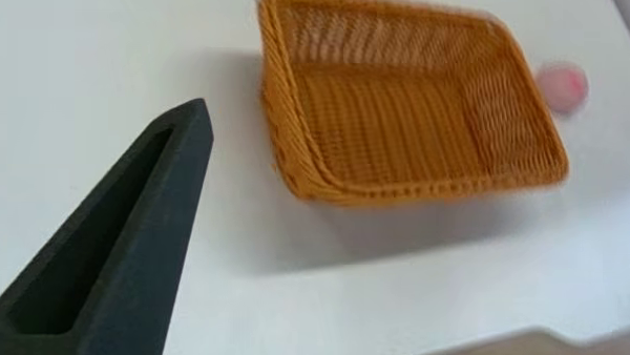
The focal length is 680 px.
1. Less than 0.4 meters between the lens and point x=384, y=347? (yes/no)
no
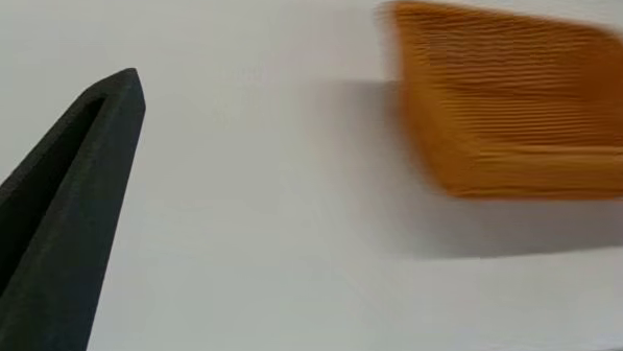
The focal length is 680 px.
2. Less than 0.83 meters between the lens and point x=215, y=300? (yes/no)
yes
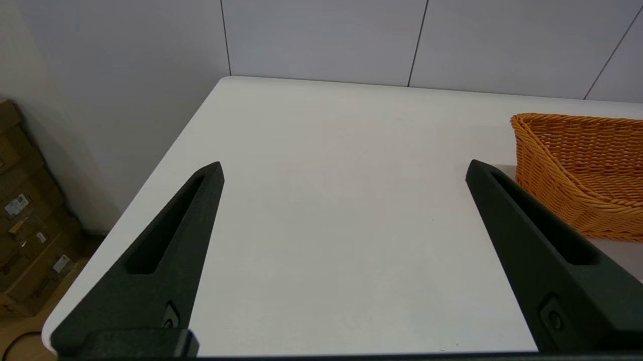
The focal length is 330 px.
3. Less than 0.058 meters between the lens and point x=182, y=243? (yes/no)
no
